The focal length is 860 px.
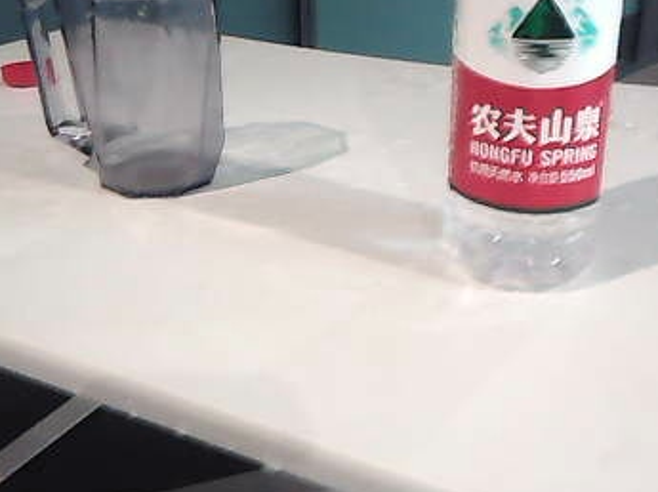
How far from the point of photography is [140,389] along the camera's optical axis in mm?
305

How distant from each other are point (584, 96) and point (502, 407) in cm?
11.7

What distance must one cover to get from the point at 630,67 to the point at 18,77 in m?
3.017

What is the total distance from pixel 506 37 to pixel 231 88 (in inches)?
14.32

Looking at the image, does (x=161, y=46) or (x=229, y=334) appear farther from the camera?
(x=161, y=46)

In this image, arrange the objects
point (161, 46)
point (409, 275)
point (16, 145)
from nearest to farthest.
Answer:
point (409, 275) → point (161, 46) → point (16, 145)

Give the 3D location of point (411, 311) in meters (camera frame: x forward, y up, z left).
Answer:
(0.348, -0.026, -0.033)

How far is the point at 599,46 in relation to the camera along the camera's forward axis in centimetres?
31.0

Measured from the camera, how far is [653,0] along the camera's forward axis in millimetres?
3280

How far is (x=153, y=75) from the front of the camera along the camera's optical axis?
417 mm

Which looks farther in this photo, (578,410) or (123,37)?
(123,37)

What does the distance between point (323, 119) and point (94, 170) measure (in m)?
0.156

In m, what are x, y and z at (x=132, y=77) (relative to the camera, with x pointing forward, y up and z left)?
(0.413, 0.081, 0.094)

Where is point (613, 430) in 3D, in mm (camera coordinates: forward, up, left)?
(278, -59, -90)

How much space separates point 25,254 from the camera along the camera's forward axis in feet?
1.320

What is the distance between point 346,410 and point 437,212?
0.550ft

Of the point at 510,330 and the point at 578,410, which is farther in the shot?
the point at 510,330

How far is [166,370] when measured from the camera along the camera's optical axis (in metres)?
0.315

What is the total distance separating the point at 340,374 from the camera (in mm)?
309

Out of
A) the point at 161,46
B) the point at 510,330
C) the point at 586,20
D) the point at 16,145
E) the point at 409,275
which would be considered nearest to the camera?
the point at 586,20

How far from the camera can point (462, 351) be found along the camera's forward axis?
321mm

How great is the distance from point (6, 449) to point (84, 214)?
1.356ft

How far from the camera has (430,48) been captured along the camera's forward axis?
2.740 meters
